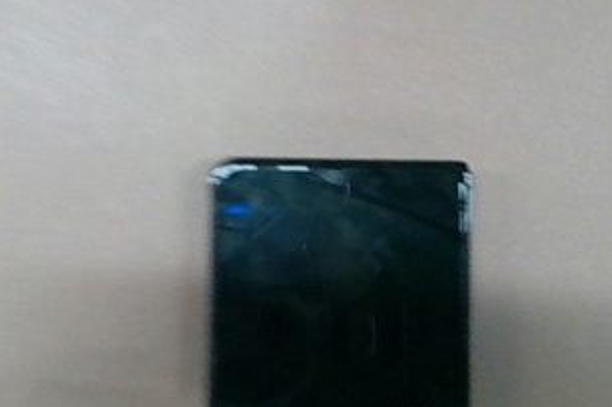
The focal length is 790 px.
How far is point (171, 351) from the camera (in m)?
0.228
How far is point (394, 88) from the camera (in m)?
0.229
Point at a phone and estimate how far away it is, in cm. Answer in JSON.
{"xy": [341, 258], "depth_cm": 20.5}
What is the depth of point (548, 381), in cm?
22.5
